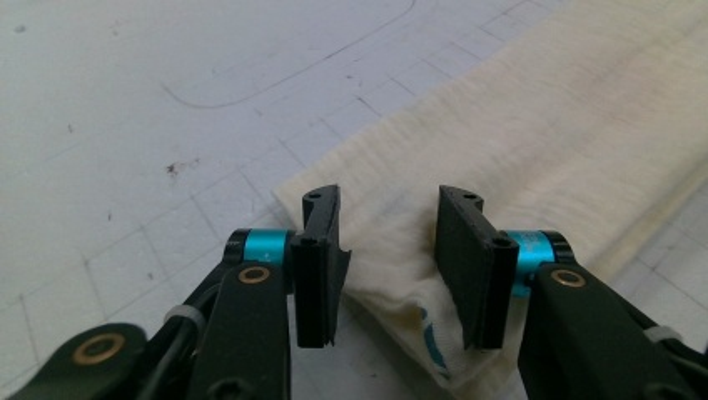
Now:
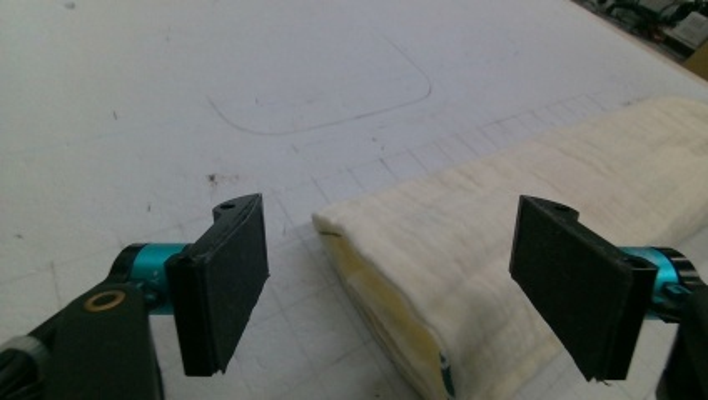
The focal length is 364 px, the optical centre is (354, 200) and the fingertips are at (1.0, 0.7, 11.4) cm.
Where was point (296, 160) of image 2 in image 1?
[260, 125]
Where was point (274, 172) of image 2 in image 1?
[237, 145]
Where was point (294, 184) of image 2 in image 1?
[260, 152]
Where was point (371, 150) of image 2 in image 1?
[347, 90]
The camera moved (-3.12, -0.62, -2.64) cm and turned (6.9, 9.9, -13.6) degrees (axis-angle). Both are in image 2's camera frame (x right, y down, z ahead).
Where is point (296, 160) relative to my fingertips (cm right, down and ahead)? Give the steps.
In image 1: (260, 125)
Lens distortion: small
Corrected for the turn = (260, 125) rotated by (-6.9, -9.9, 13.6) degrees = (209, 138)
Parallax in x = 209 - 296 = -87 px
Pixels from centre = 209 - 354 = -145 px
Depth = (focal length · move right - pixels from centre · move ahead) / parallax = (364 · (-3.12) - (-145) · (-2.64)) / (-87) = (-1135.68 - 382.8) / (-87) = -1518.48 / (-87) = 17.5 cm
Right of the camera = (x - centre x) · depth / focal length = (296 - 354) · 17.5 / 364 = -2.8 cm
Down from the camera = (y - centre y) · depth / focal length = (160 - 200) · 17.5 / 364 = -1.9 cm
From the fingertips = (right, down, depth) - fingertips = (-2.8, -1.9, 17.5) - (1.0, 0.7, 11.4) = (-3.8, -2.6, 6.1) cm
Between the fingers? no
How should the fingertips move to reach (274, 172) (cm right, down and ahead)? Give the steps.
In image 1: (237, 145)
Lens distortion: small
Corrected for the turn = (237, 145) rotated by (-6.9, -9.9, 13.6) degrees = (178, 152)
Parallax in x = 178 - 274 = -96 px
Pixels from centre = 178 - 354 = -176 px
Depth = (focal length · move right - pixels from centre · move ahead) / parallax = (364 · (-3.12) - (-176) · (-2.64)) / (-96) = (-1135.68 - 464.64) / (-96) = -1600.32 / (-96) = 16.7 cm
Right of the camera = (x - centre x) · depth / focal length = (274 - 354) · 16.7 / 364 = -3.7 cm
Down from the camera = (y - centre y) · depth / focal length = (172 - 200) · 16.7 / 364 = -1.3 cm
From the fingertips = (right, down, depth) - fingertips = (-3.7, -1.3, 16.7) - (1.0, 0.7, 11.4) = (-4.7, -2.0, 5.3) cm
Between the fingers? no
